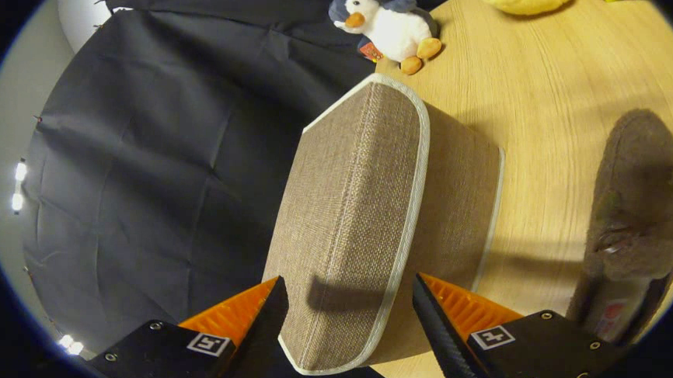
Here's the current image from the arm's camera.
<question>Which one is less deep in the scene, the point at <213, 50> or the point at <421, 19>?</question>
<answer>point at <421, 19></answer>
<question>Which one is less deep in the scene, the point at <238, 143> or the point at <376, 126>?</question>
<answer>point at <376, 126></answer>
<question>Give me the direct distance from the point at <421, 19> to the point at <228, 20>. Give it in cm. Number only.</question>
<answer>76.3</answer>
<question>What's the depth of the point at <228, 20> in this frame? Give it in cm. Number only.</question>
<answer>69.6</answer>
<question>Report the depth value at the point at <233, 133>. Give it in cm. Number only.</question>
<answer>81.0</answer>
